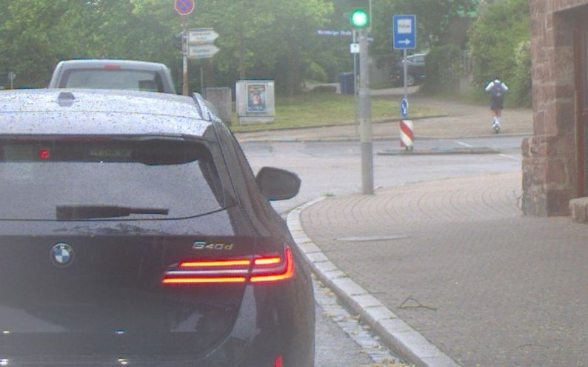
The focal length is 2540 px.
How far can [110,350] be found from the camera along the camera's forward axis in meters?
8.65

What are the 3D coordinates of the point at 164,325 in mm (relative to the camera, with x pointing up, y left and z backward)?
(-479, 440, -8621)

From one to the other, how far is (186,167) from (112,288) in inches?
19.1

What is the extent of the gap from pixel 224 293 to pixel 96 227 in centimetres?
49

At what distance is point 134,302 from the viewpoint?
861 centimetres

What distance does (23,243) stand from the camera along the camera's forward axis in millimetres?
8614

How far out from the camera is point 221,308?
8.68 meters

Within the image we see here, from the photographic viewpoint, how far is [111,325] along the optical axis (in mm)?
8644

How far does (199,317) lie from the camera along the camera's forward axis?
868cm

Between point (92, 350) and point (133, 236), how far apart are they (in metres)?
0.41

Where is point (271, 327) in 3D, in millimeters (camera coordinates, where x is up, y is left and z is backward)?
(-488, 77, -8693)

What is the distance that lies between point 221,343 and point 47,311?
61cm

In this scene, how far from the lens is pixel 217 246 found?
8639 mm

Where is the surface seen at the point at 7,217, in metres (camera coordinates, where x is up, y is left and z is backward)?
(-0.12, 0.98, -8.66)

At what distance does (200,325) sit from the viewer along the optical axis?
28.5 feet

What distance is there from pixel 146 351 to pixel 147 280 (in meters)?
0.24

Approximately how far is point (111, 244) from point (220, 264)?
0.38m

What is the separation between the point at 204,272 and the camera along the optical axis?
8.69 m
